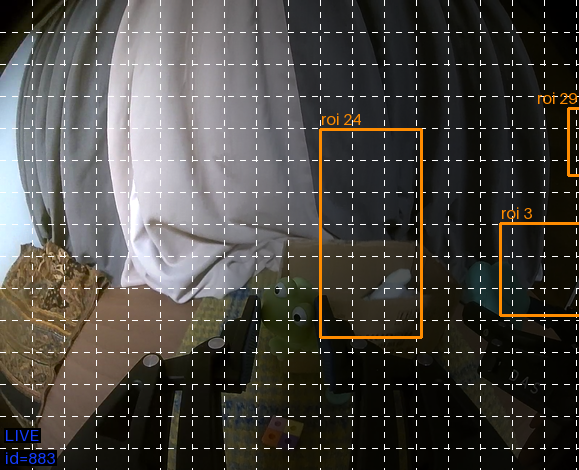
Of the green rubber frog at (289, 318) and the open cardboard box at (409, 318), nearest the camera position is the green rubber frog.
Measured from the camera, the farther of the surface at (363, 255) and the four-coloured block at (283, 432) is the surface at (363, 255).
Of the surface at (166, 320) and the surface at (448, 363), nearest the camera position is the surface at (448, 363).
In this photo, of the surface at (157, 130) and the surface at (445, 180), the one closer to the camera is the surface at (157, 130).
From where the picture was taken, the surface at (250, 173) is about 407 millimeters away.
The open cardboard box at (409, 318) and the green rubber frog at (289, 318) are 184 millimeters apart.
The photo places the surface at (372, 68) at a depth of 290 millimeters.
